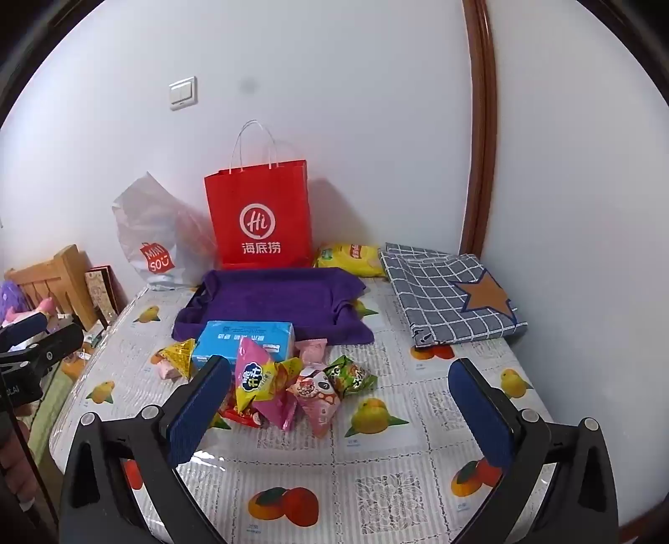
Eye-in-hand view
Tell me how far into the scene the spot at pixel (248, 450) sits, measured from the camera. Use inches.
That's 10.6 in.
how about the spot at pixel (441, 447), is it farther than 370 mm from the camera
no
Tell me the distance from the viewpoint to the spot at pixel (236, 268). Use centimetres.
60.6 cm from the camera.
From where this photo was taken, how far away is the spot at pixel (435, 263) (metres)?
Roughly 0.648 m.
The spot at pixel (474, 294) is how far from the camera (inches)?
Around 20.7 in.
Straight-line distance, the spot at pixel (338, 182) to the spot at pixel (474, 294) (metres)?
About 0.432 m apart.
